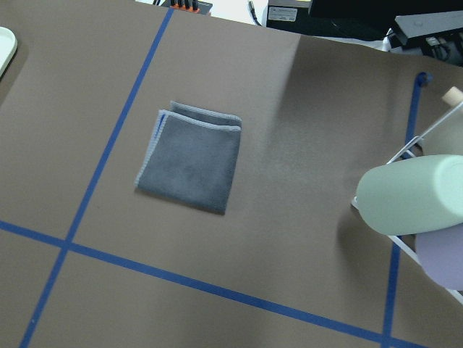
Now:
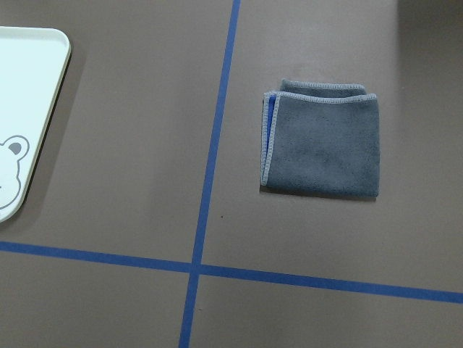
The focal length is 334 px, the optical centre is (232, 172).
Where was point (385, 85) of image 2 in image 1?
[263, 119]
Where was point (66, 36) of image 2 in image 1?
[15, 36]
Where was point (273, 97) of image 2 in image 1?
[163, 115]
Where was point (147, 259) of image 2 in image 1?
[31, 231]
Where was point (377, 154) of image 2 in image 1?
[231, 177]
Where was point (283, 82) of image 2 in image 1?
[174, 104]
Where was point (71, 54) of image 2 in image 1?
[17, 51]
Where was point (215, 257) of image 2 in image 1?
[84, 238]
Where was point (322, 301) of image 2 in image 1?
[156, 288]
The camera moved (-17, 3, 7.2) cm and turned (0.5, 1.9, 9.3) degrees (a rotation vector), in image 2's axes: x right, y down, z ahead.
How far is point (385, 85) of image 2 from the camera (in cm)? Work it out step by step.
In image 1: (263, 119)
Lens distortion: small
Without the rotation = (263, 119) rotated by (-0.5, -1.9, -9.3) degrees = (243, 119)
Disparity in x = 243 - 385 = -142 px
Pixels from centre = 243 - 232 = 11 px
Depth = (focal length × move right - pixels from centre × move ahead) / disparity = (334 × (-17) - 11 × 7.2) / (-142) = (-5678 - 79.2) / (-142) = -5757.2 / (-142) = 40.5 cm
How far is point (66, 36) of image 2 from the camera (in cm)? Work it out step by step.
In image 1: (15, 36)
Lens distortion: small
Without the rotation = (15, 36) rotated by (-0.5, -1.9, -9.3) degrees = (-20, 75)
Disparity in x = -20 - 66 = -86 px
Pixels from centre = -20 - 232 = -252 px
Depth = (focal length × move right - pixels from centre × move ahead) / disparity = (334 × (-17) - (-252) × 7.2) / (-86) = (-5678 - (-1814.4)) / (-86) = -3863.6 / (-86) = 44.9 cm
